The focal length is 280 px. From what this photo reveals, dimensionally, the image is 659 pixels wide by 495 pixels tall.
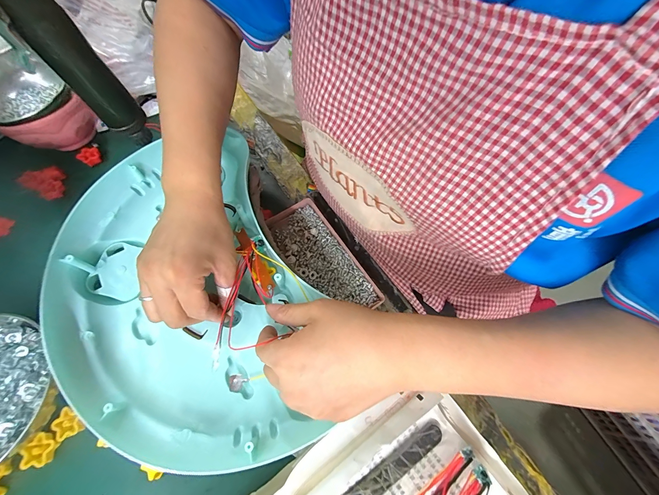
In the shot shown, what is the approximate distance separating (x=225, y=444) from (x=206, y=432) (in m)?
0.018

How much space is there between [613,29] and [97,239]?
1.282 ft

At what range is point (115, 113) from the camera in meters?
0.296

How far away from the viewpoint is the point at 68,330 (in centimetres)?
24.2

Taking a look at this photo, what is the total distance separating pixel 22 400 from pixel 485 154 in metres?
0.393

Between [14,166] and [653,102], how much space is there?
610 millimetres

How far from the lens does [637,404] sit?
6.44 inches

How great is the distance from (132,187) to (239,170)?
118mm

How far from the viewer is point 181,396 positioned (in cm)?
24.0

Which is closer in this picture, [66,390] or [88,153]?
[66,390]

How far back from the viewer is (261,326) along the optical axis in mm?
265

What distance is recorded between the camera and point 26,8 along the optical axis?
211 millimetres

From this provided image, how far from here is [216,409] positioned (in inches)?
9.34

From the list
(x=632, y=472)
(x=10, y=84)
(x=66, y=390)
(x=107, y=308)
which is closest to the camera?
(x=66, y=390)

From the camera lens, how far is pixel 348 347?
0.182 metres

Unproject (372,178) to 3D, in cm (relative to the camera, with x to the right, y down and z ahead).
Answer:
(2.9, -4.7, 19.4)

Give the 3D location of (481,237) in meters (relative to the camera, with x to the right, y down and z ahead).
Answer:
(0.087, -0.006, 0.163)

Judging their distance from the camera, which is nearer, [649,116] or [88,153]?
[649,116]

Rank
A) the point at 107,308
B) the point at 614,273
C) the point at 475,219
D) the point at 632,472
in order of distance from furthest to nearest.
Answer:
the point at 632,472, the point at 107,308, the point at 614,273, the point at 475,219

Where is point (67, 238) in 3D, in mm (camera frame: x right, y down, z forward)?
(-251, -8, 271)

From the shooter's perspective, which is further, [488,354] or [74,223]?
[74,223]

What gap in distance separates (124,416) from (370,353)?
0.200 meters

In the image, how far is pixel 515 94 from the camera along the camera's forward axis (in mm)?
119
